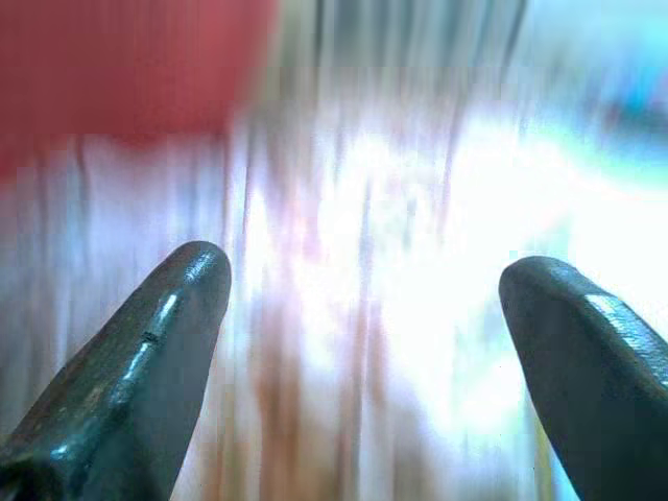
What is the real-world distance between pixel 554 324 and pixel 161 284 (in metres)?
0.075

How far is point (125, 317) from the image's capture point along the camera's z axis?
2.72 inches

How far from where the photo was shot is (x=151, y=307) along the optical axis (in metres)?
0.071

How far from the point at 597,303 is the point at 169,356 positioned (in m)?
0.074

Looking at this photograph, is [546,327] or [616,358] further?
[546,327]

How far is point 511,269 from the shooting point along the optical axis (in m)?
0.101

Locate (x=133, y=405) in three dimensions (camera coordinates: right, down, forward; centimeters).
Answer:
(-2.8, 2.2, 5.9)

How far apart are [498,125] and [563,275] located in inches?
35.53

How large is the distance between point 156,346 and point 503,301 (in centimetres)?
8.0

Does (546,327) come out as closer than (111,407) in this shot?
No

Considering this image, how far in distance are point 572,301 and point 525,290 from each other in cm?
1.7

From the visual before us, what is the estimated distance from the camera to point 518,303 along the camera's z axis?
0.096 meters

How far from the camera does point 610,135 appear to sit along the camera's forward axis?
0.911 meters

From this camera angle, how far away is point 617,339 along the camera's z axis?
6.5 cm

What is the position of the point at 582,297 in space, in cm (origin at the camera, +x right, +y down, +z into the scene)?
(4.5, 0.9, 7.5)

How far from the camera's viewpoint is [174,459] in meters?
0.074

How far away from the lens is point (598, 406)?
0.221 feet

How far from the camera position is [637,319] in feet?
0.224

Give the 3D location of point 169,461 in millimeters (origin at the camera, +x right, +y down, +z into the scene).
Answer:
(-28, 36, 71)
